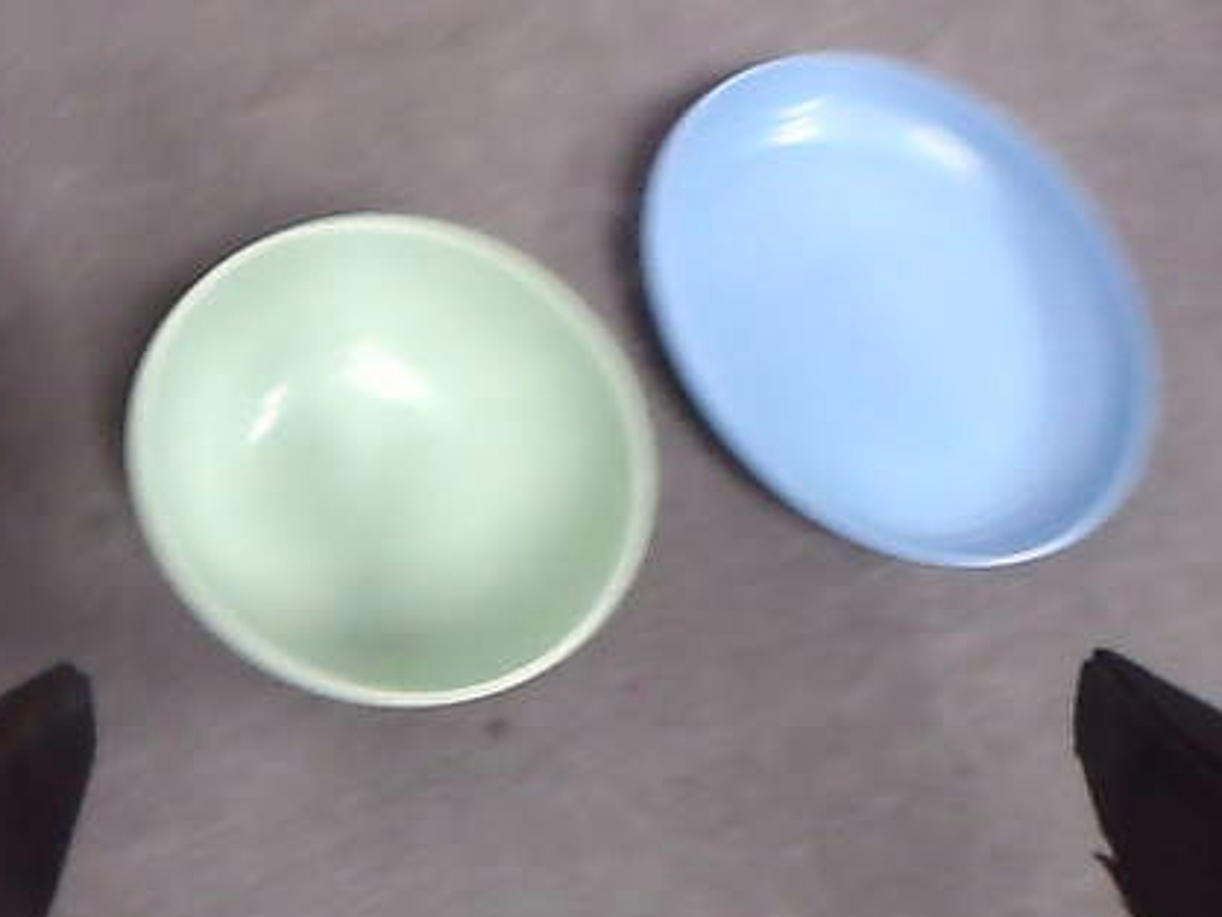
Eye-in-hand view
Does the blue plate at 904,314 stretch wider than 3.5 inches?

yes

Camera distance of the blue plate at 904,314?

19.3 inches

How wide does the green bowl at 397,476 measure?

5.5 inches

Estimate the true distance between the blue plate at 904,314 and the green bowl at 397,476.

8.1 inches

